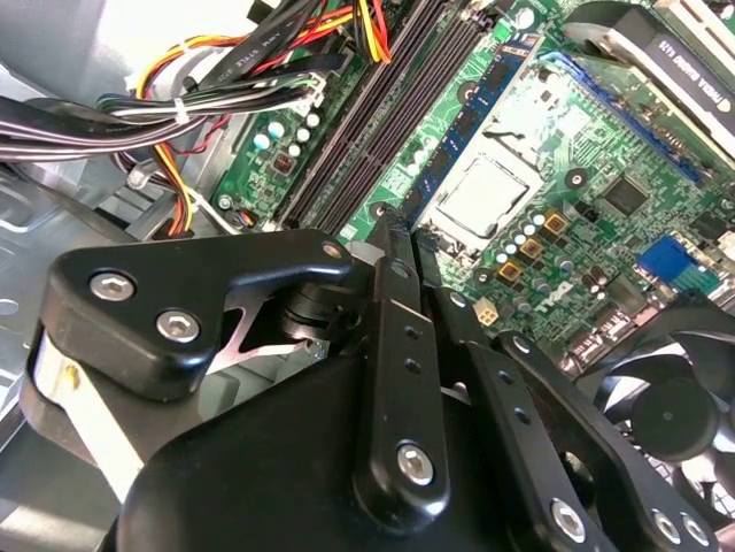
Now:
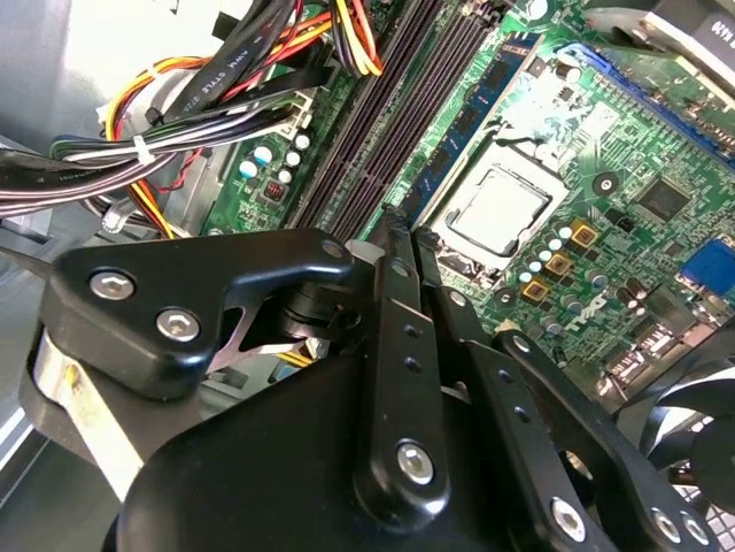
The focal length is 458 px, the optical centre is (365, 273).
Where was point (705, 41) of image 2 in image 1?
[654, 56]
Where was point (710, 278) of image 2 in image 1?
[662, 270]
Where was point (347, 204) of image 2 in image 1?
[347, 180]
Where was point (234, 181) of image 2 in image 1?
[247, 152]
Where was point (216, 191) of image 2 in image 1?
[228, 161]
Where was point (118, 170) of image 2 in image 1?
[155, 128]
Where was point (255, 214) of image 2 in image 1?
[263, 184]
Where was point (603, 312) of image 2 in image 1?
[569, 296]
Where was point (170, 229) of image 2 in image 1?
[187, 192]
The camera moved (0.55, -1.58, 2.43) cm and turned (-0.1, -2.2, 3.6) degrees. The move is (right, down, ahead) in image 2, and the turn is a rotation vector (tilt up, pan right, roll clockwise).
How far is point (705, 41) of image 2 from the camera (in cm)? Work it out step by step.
Same point in image 1: (654, 56)
Lens distortion: small
With the camera's turn undone = (654, 56) rotated by (0.1, 2.2, -3.6) degrees = (665, 31)
Shift in x = 665 - 705 = -40 px
Pixels from centre = 665 - 365 = 300 px
Depth = (focal length * move right - pixels from centre * move ahead) / shift = (458 * 0.55 - 300 * 2.43) / (-40) = (251.9 - 729) / (-40) = -477.1 / (-40) = 11.9 cm
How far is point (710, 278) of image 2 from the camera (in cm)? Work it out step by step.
Same point in image 1: (662, 270)
Lens distortion: small
With the camera's turn undone = (662, 270) rotated by (0.1, 2.2, -3.6) degrees = (687, 249)
Shift in y = 249 - 278 = -29 px
Pixels from centre = 249 - 273 = -24 px
Depth = (focal length * move down - pixels from centre * move ahead) / shift = (458 * (-1.58) - (-24) * 2.43) / (-29) = (-723.64 - (-58.32)) / (-29) = -665.32 / (-29) = 22.9 cm
